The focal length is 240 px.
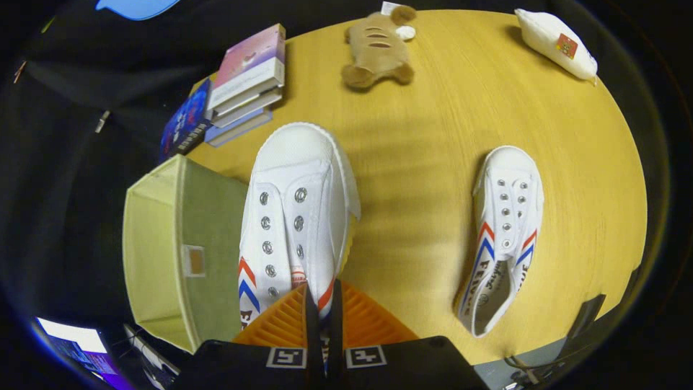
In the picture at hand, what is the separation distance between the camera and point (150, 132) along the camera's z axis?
797mm

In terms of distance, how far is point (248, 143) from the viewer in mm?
446

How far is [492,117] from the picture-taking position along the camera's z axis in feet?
0.93

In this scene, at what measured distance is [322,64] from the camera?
1.445ft

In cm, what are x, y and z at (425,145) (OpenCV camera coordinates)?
(11.3, -8.0, 31.5)

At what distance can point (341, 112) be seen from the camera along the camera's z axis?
38.5cm

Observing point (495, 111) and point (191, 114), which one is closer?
point (495, 111)

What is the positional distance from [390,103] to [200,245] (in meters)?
0.36

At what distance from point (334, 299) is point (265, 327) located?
0.04 m

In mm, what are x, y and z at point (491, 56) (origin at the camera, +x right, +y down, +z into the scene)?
(276, -287, 299)

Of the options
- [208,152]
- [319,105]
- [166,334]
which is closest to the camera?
[166,334]

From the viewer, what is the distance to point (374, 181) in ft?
1.09

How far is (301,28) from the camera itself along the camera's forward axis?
532mm

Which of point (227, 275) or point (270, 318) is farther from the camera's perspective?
point (227, 275)

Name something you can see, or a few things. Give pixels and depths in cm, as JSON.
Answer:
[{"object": "books", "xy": [244, 78], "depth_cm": 36.3}]

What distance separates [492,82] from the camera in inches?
11.46

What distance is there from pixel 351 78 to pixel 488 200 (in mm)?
292

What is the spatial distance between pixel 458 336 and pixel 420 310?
75mm
